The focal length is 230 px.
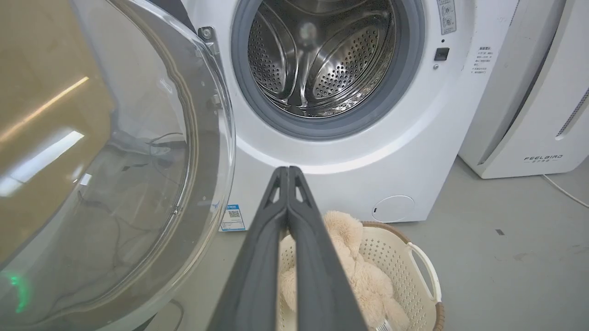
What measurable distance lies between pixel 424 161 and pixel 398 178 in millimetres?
70

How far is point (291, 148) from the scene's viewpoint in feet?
1.659

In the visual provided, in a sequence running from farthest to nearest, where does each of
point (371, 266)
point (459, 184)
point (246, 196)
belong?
point (459, 184), point (246, 196), point (371, 266)

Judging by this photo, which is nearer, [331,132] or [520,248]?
[331,132]

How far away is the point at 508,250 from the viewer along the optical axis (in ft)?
1.895

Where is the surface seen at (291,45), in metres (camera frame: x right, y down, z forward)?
(0.000, -0.368, 0.714)

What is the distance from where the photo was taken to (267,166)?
1.670ft

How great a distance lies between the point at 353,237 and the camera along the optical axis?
0.468m

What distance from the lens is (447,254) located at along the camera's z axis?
0.585m

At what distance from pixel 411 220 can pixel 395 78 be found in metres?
0.422

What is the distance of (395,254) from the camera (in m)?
0.477

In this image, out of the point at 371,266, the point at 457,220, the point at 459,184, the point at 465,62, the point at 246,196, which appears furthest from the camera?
the point at 459,184

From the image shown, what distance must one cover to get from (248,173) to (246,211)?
0.137m

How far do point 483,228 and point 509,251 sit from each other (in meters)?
0.082

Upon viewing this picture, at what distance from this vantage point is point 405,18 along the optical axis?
1.184 ft

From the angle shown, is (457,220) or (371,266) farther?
(457,220)

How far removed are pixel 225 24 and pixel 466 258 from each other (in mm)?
778

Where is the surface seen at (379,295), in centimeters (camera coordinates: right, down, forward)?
(16.6, 25.7, 41.8)

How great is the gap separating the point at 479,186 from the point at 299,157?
2.314 ft

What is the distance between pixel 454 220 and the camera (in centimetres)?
67.1

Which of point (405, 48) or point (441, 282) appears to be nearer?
point (405, 48)

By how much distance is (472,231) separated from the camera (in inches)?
25.06

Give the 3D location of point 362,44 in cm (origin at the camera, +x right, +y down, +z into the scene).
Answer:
(20.0, -32.8, 63.0)
